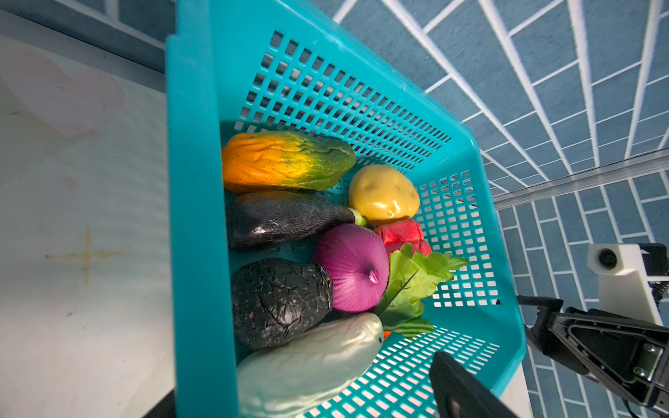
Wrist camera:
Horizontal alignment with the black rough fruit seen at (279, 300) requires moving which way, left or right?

The black rough fruit seen at (279, 300) is positioned to the gripper's left.

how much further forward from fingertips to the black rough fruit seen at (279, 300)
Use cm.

In the gripper's forward direction, the gap from the tips to the black rough fruit seen at (279, 300) measures 4.7cm.

